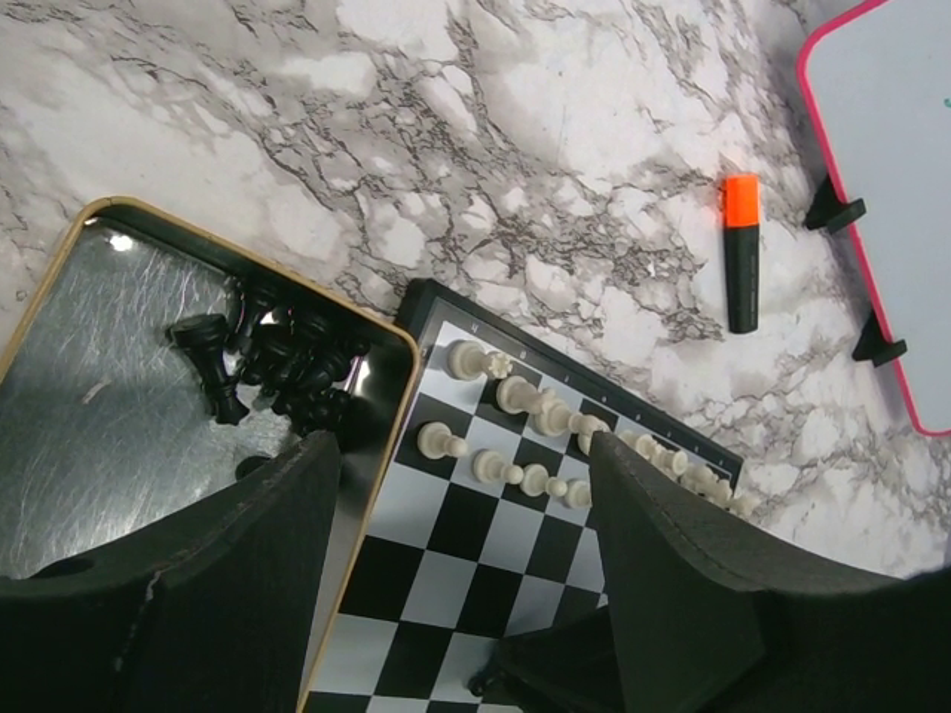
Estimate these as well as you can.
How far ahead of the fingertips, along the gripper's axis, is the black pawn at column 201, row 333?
Depth-wise, along the approach, the black pawn at column 201, row 333 lies in front of the fingers by 0.067 m.
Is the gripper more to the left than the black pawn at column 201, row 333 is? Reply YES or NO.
NO.
